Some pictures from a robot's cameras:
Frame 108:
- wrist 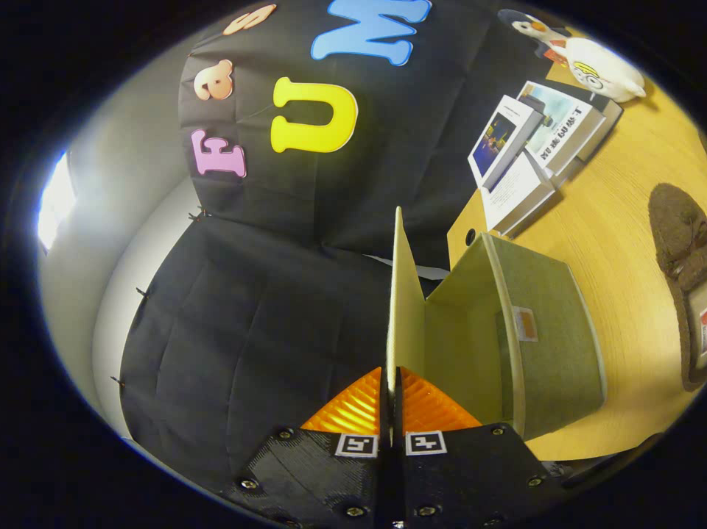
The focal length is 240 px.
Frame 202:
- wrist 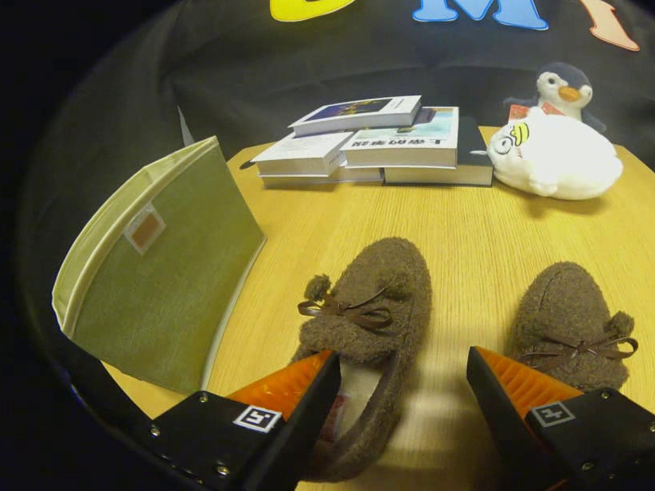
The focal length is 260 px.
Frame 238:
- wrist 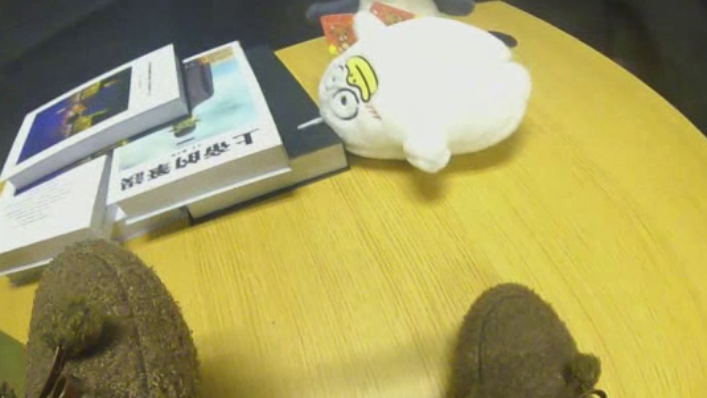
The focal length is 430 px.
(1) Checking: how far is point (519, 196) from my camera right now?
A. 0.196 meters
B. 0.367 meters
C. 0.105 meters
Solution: B.
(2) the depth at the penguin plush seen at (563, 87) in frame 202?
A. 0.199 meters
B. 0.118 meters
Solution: A.
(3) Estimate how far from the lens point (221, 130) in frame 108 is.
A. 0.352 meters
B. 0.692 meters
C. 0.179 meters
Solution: B.
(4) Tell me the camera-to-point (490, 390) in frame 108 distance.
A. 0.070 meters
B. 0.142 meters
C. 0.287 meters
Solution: C.
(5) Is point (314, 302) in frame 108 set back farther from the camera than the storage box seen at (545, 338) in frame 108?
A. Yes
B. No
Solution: A.
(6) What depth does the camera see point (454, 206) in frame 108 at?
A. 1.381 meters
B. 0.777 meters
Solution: B.
